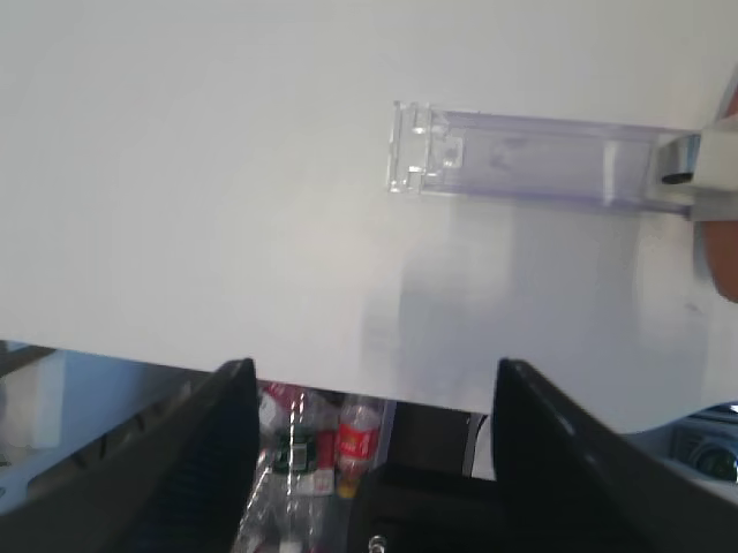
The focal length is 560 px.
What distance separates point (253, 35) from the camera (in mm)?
257

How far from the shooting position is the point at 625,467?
7.7 centimetres

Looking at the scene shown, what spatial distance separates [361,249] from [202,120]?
9.5 cm

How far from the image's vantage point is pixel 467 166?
0.247m

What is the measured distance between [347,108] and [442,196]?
0.189 feet

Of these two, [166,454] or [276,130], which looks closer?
[166,454]

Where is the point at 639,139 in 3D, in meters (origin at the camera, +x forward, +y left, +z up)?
(0.235, -0.111, 0.046)

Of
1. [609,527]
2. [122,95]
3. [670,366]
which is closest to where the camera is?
[609,527]

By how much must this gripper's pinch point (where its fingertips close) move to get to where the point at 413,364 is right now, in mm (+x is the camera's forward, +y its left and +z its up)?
(136, -19, -24)

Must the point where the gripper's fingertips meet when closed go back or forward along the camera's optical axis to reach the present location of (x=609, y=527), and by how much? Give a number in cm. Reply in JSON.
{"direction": "back", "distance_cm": 5.5}

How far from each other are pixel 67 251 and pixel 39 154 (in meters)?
0.049

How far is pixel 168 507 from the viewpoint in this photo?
7.4cm

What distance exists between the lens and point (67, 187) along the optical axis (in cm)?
27.6

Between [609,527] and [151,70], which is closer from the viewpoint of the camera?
[609,527]

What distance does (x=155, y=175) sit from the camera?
0.881 ft

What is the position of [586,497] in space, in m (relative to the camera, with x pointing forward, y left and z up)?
(0.074, -0.028, -0.032)

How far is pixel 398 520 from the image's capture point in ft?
0.823

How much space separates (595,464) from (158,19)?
0.263 m

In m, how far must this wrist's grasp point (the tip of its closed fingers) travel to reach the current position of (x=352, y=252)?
0.139

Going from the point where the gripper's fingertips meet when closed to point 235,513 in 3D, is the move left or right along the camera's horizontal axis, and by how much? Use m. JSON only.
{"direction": "left", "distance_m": 0.026}

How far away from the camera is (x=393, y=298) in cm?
25.6

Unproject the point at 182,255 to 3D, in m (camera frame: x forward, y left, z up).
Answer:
(0.269, 0.089, -0.002)

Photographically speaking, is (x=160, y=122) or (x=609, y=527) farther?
(x=160, y=122)

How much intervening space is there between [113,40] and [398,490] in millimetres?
245

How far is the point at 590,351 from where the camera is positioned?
0.805 ft

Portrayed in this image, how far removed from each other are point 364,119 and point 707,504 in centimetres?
20.9

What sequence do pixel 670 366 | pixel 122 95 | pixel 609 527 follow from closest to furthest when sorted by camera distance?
pixel 609 527, pixel 670 366, pixel 122 95
